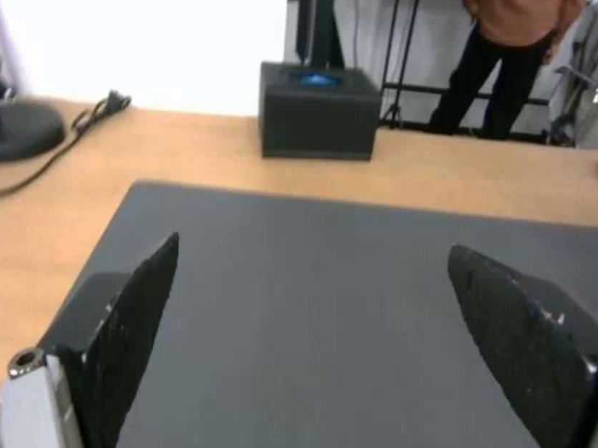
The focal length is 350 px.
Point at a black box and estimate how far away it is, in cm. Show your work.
Pixel: (318, 113)
Edges: (259, 109), (378, 113)
Apparent size = √((378 − 259)² + (113 − 109)²) = 119 px
Actual size ≈ 20.6 cm
Distance = focal length × actual size ÷ apparent size = 350 × 20.6 ÷ 119 = 60.6 cm
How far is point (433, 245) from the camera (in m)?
0.47
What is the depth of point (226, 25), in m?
0.67
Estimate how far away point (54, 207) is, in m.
0.46
